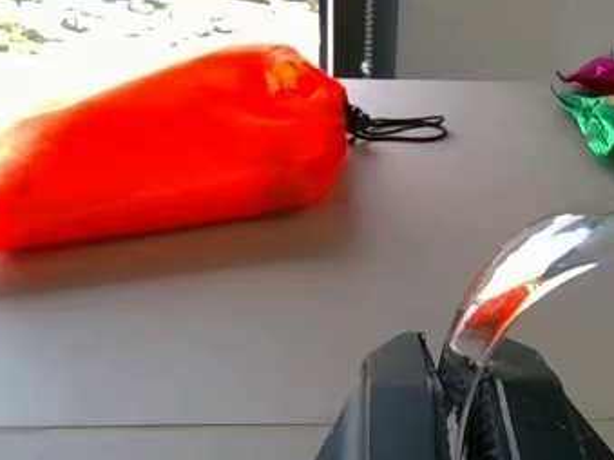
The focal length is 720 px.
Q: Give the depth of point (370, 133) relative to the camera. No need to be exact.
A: Looks like 44 cm.
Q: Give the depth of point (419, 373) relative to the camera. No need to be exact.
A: Looks like 8 cm.
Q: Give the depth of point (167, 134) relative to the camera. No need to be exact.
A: Looks like 31 cm.
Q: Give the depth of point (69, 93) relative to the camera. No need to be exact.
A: Looks like 33 cm.
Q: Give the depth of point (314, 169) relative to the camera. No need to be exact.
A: Looks like 33 cm.
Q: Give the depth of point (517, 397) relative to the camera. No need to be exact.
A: Looks like 7 cm.
